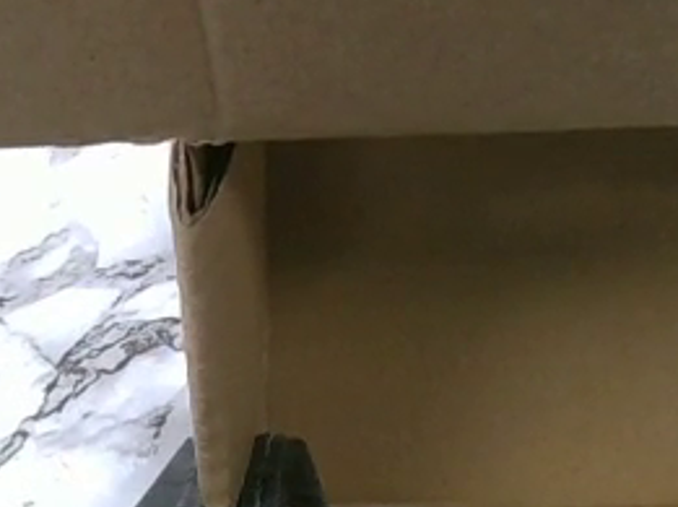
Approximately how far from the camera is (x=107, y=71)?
0.072 m

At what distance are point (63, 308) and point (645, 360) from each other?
0.126 m

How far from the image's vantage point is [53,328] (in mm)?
225

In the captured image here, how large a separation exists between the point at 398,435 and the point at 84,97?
11.2 centimetres

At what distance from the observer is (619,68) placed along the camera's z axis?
0.244 ft

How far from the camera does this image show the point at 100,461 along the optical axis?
0.213 metres

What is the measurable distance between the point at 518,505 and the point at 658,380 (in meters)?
0.032

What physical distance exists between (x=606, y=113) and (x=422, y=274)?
3.69 inches

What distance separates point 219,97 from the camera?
0.245 ft

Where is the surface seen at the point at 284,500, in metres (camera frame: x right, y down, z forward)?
(-0.006, 0.028, 0.114)

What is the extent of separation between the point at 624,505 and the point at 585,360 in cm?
2.7

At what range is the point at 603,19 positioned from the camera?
0.231 ft

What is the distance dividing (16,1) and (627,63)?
4.2cm

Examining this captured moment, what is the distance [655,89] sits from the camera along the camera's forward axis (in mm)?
76

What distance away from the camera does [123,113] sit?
7.6 centimetres

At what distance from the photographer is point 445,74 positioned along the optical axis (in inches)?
2.91

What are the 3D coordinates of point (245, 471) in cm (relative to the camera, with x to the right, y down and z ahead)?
(-1.2, 2.7, 12.4)

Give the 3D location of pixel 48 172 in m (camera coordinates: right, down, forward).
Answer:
(-0.069, -0.019, 0.241)
